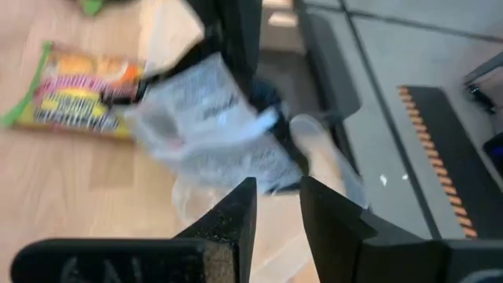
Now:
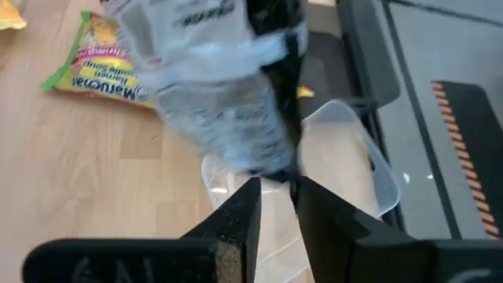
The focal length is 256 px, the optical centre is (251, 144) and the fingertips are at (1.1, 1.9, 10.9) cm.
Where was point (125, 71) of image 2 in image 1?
[90, 100]
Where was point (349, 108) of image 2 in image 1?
[315, 123]
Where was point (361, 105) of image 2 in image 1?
[328, 118]
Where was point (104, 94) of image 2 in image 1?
[69, 127]
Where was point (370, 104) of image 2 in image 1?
[336, 116]
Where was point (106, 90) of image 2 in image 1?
[70, 122]
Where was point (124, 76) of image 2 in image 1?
[89, 106]
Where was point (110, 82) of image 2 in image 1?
[75, 114]
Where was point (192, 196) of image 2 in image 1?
[166, 221]
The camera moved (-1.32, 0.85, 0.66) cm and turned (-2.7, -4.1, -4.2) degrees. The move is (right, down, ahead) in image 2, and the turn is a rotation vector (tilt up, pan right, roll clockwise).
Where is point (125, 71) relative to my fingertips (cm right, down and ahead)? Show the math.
In image 1: (90, 100)
Lens distortion: small
Without the rotation = (90, 100) rotated by (2.7, 4.1, 4.2) degrees = (117, 79)
Parallax in x = 117 - 125 = -8 px, too small to triangulate
Depth ~ 29.9 cm
Right of the camera ~ -14.9 cm
Down from the camera ~ -8.6 cm
Offset = (right, down, depth) - fingertips = (-14.9, -8.6, 29.9) - (1.1, 1.9, 10.9) = (-16.0, -10.5, 19.0) cm
Between the fingers? no
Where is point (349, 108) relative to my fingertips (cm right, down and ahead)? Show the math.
In image 1: (315, 123)
Lens distortion: small
Without the rotation = (315, 123) rotated by (2.7, 4.1, 4.2) degrees = (337, 116)
Parallax in x = 337 - 349 = -12 px
Pixels from centre = 337 - 251 = 86 px
Depth = (focal length * move right - pixels from centre * move ahead) / parallax = (256 * (-1.32) - 86 * 0.66) / (-12) = (-337.92 - 56.76) / (-12) = -394.68 / (-12) = 32.9 cm
Right of the camera = (x - centre x) * depth / focal length = (349 - 251) * 32.9 / 256 = 12.6 cm
Down from the camera = (y - centre y) * depth / focal length = (108 - 144) * 32.9 / 256 = -4.6 cm
Offset = (right, down, depth) - fingertips = (12.6, -4.6, 32.9) - (1.1, 1.9, 10.9) = (11.5, -6.5, 22.0) cm
Between the fingers? no
